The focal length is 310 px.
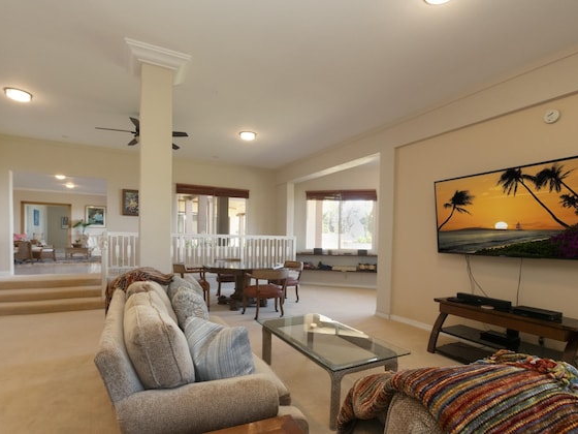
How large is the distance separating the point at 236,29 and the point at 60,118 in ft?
11.8

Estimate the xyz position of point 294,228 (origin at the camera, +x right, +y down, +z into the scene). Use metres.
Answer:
(0.15, 0.29, 7.66)

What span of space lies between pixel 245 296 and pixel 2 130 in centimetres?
494

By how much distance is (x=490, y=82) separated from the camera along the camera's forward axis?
3139mm

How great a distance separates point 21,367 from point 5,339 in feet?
3.16

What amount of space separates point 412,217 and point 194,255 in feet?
13.6

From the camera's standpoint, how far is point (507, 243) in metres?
2.94

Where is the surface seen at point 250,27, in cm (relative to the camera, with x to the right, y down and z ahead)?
(-31, -150, 244)

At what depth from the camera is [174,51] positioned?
108 inches

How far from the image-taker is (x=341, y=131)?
4.93 meters

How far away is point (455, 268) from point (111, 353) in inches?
140

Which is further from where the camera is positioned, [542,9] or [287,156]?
[287,156]

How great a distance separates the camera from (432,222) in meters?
3.83

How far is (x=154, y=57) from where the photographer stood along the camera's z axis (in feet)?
9.03

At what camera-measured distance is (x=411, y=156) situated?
4176mm

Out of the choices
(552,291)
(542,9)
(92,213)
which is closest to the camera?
(542,9)

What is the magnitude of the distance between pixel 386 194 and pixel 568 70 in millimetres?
2308

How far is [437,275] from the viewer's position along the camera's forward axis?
12.4 ft

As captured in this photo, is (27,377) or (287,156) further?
(287,156)

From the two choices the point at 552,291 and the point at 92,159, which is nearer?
the point at 552,291

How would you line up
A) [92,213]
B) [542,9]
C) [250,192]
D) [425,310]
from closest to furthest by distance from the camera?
1. [542,9]
2. [425,310]
3. [250,192]
4. [92,213]

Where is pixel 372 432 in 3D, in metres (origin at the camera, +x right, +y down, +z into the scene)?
(0.33, 0.85, 1.21)

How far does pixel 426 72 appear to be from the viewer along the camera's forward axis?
3.04m
